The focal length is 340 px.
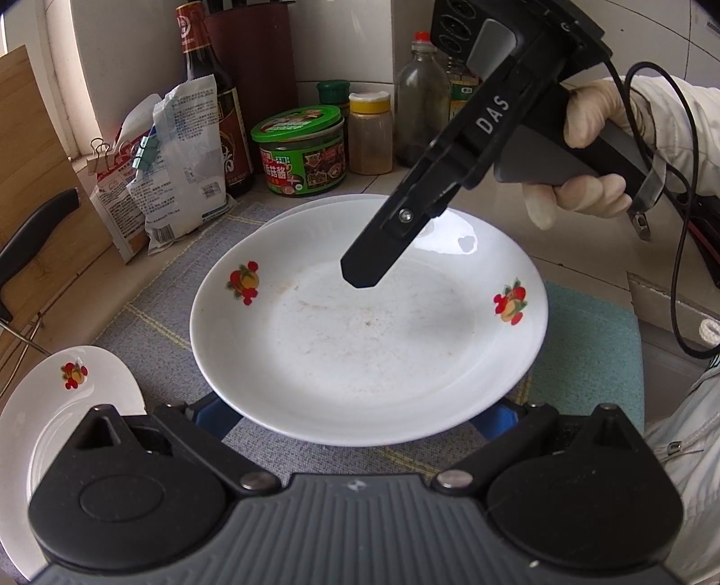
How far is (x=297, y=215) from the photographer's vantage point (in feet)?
0.701

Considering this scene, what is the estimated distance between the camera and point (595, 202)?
149mm

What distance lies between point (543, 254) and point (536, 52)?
0.220m

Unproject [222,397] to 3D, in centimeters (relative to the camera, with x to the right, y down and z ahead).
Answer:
(-4.8, 3.4, 10.9)

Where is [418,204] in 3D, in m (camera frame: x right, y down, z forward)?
(0.022, -0.035, 0.116)

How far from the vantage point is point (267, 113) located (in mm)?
366

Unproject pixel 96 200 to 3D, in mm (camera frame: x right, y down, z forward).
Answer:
(-266, -103, 255)

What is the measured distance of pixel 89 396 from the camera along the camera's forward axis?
18.2 cm

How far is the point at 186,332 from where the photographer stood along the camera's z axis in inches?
9.15

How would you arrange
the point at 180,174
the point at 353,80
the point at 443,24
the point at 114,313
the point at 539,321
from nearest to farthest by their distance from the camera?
the point at 539,321
the point at 443,24
the point at 114,313
the point at 180,174
the point at 353,80

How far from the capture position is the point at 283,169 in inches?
13.10

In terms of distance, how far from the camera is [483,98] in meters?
0.092

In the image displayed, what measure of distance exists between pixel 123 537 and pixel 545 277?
1.003 feet

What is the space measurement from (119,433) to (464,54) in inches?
9.74

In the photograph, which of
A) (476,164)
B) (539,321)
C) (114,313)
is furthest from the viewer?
(114,313)

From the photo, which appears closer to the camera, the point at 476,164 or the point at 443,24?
the point at 476,164

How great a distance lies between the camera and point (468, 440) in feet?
0.558

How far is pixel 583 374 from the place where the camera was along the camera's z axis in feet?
0.621

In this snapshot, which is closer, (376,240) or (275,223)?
(376,240)

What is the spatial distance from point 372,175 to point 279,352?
11.59 inches

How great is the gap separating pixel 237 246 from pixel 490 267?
147 millimetres

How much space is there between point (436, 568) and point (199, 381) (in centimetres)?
20.4
